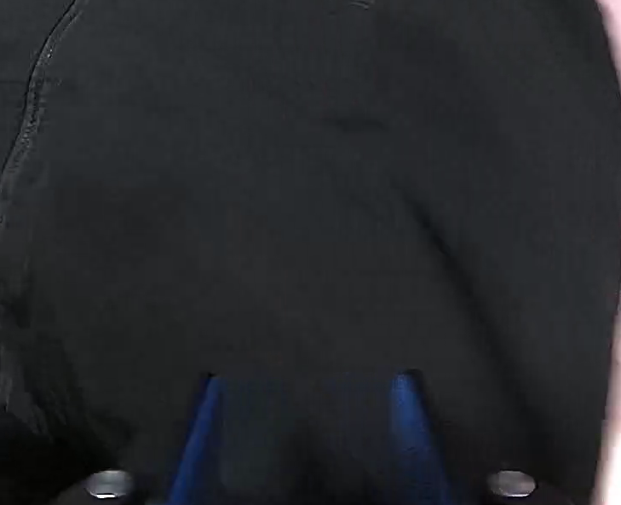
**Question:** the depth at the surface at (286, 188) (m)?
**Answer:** 0.219

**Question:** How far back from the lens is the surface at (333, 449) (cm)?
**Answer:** 19.6

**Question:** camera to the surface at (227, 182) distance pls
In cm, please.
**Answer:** 22.6

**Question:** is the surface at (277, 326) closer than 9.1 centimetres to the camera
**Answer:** No.

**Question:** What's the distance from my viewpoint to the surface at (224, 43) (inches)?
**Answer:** 9.3

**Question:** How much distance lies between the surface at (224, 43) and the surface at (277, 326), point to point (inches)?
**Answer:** 5.3

